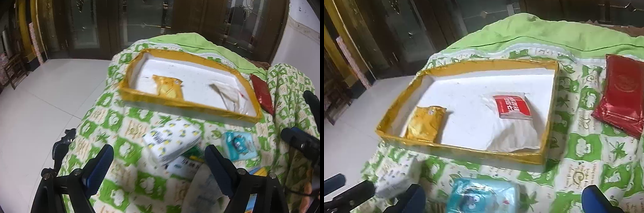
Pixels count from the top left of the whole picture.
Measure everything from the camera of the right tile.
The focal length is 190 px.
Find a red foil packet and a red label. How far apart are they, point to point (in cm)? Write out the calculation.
Red foil packet: pixel (622, 93), depth ≈ 23.0 cm
Red label: pixel (513, 110), depth ≈ 23.0 cm
Difference in the image plane ≈ 16.2 cm
Depth difference = 23.0 - 23.0 = 0.0 cm
Distance = √(difference in the image plane² + depth difference²) = √(16.2² + 0.0²) = 16.2 cm
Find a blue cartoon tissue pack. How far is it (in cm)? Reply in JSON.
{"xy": [481, 206], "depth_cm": 18.9}
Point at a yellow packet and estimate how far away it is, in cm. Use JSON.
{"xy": [424, 123], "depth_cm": 28.9}
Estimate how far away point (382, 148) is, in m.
0.312
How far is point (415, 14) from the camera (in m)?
1.196
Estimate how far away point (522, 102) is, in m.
0.249
